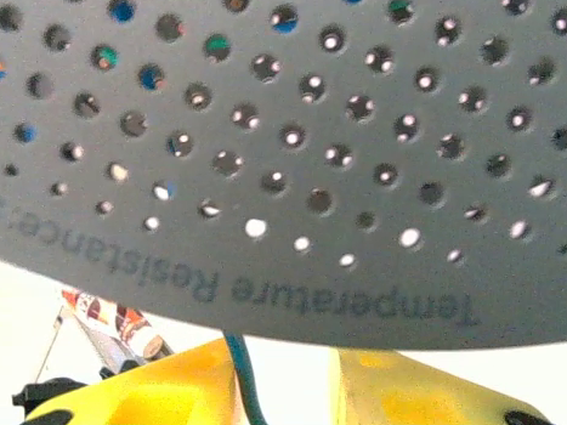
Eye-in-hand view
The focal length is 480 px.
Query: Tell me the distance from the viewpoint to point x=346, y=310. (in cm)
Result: I'd say 6.1 centimeters.
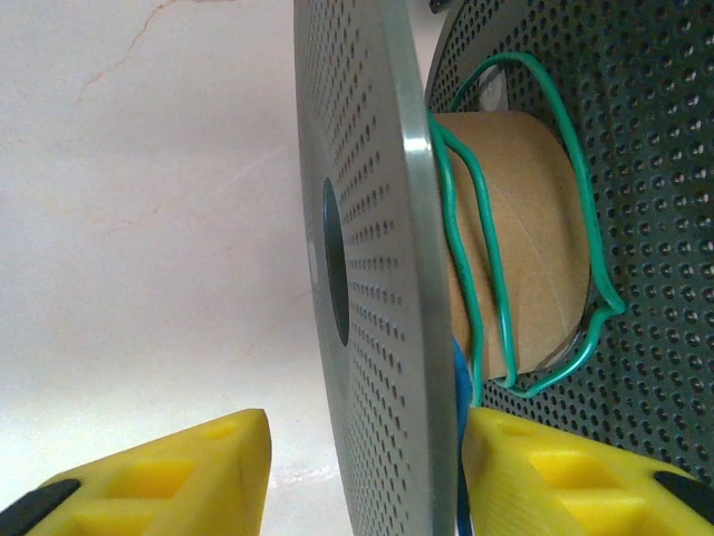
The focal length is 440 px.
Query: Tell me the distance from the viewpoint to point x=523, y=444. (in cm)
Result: I'd say 7.3 centimeters.
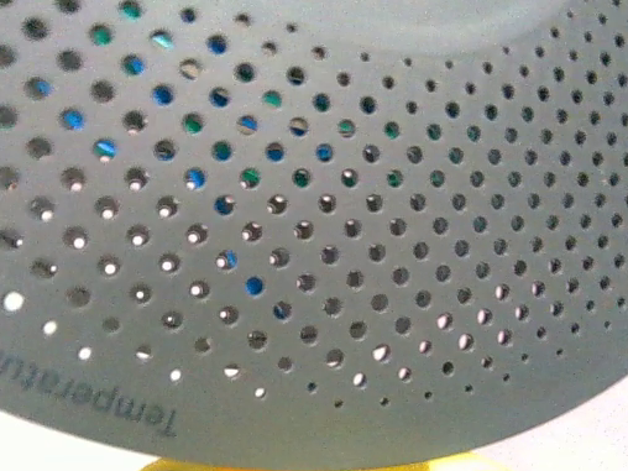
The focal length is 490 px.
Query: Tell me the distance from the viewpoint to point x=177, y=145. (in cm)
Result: I'd say 5.8 centimeters.
